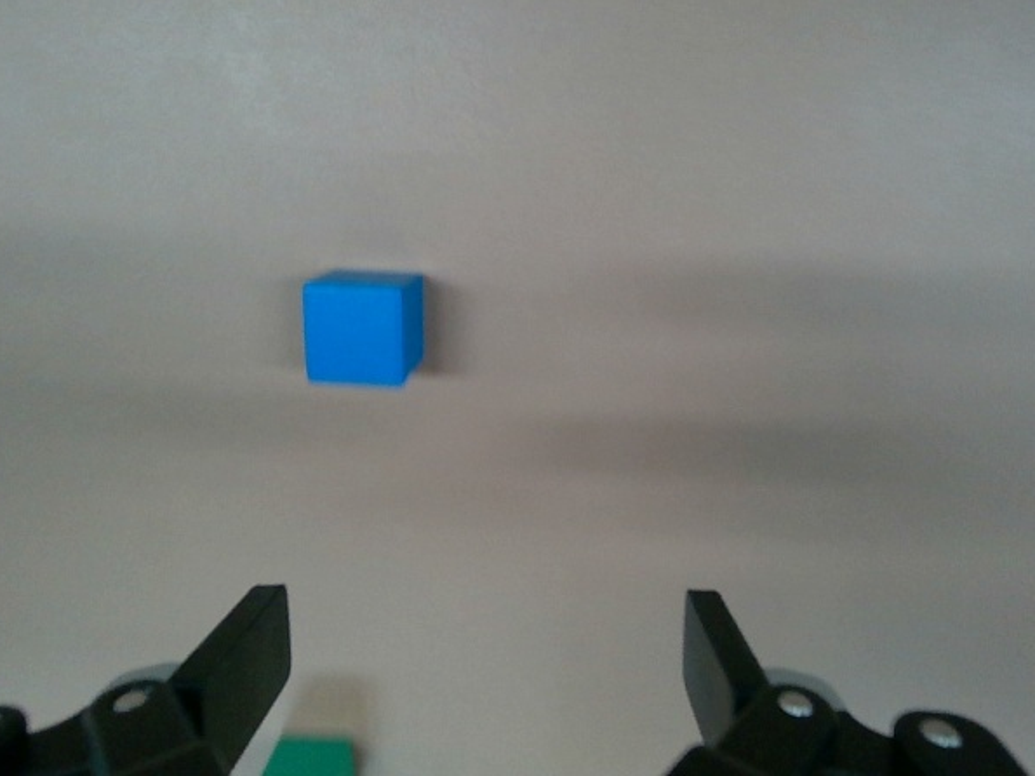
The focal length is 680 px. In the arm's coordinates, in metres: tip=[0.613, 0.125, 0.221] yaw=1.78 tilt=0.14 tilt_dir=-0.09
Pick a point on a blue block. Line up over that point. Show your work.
Blue block: pixel (362, 315)
Spot straight below the gripper: (531, 368)
Offset right in the picture ≈ -0.078 m
Offset up in the picture ≈ 0.040 m
Picture right, in the arm's axes = (cos(yaw), sin(yaw)) = (cos(1.78), sin(1.78)) = (-0.208, 0.978)
Picture up, in the arm's axes = (-sin(yaw), cos(yaw)) = (-0.978, -0.208)
Move = offset right × picture right + offset up × picture up = -0.078 × (-0.208, 0.978) + 0.040 × (-0.978, -0.208) = (-0.023, -0.085) m
Goal = tip + move = (0.613, 0.125) + (-0.023, -0.085) = (0.590, 0.040) m
Distance to move = √((-0.023)² + (-0.085)²) = 0.088 m
Lined up before moving (within 0.02 m)? 0.088 ≥ 0.02, so no
